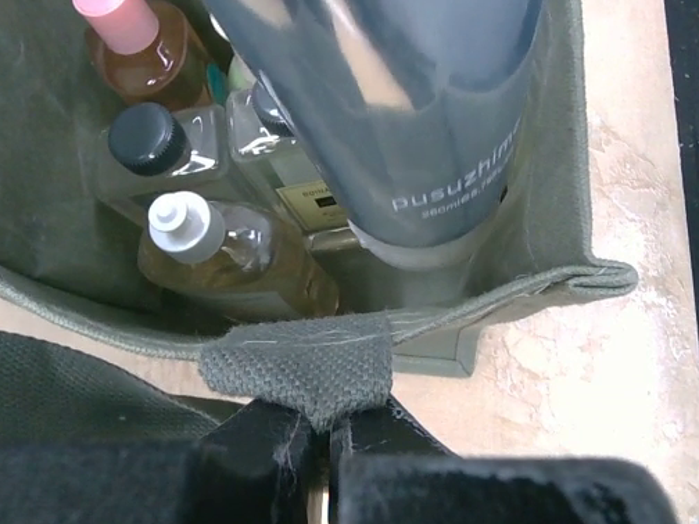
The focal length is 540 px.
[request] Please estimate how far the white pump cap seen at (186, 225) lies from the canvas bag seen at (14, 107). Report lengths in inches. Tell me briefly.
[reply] About 4.3 inches apart.
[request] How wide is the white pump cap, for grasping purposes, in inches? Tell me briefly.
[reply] I'd say 1.4 inches.
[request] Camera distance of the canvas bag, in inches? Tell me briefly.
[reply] About 10.2 inches from the camera.
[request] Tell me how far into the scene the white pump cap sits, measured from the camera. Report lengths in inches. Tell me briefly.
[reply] About 9.5 inches from the camera.
